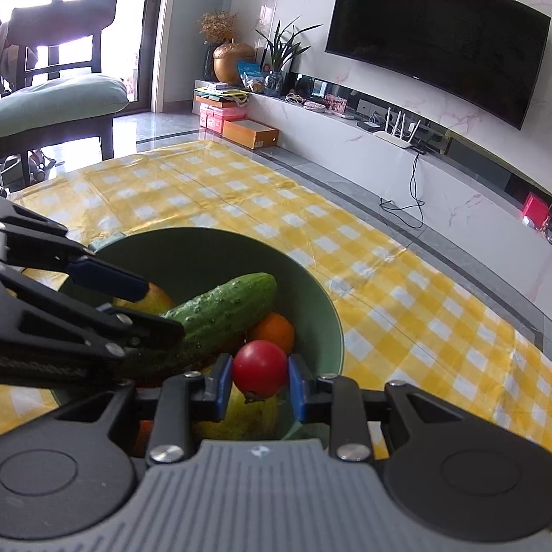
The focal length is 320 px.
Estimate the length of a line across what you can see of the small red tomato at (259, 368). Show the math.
Physical span ≈ 2.7 cm
Opposite edges: (259, 340), (259, 398)
Span in the image = 398 − 340 = 58 px
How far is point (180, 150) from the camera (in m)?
0.594
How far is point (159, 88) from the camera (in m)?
2.127
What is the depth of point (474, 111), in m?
1.183
